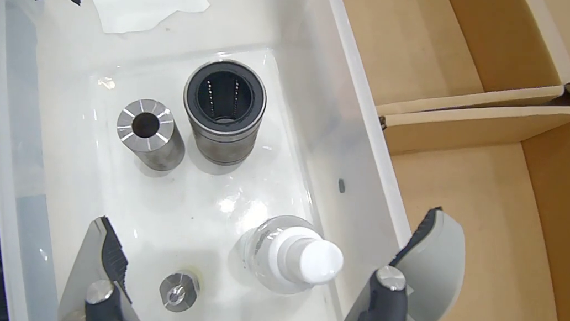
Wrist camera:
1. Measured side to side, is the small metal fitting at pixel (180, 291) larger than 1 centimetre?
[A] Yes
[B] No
A
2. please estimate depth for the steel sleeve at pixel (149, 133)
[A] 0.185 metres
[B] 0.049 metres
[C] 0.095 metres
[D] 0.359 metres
A
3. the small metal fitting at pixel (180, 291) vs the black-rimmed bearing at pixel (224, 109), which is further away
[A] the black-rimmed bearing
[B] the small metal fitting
A
